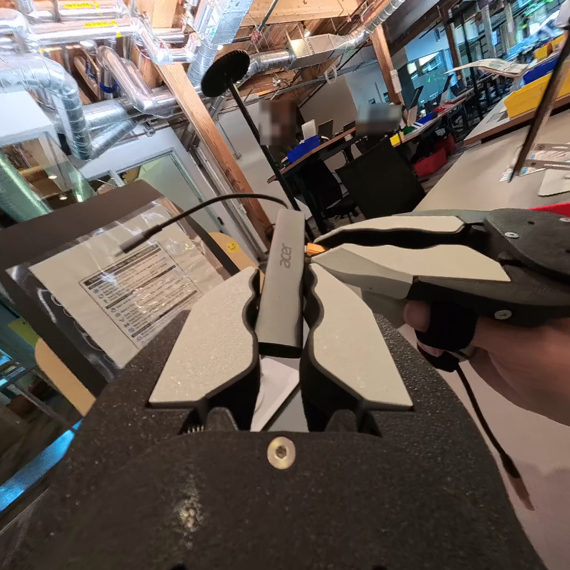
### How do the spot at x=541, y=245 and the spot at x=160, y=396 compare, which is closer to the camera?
The spot at x=160, y=396.

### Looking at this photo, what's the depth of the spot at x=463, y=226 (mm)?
142mm.

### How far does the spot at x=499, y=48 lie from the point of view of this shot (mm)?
4526mm.

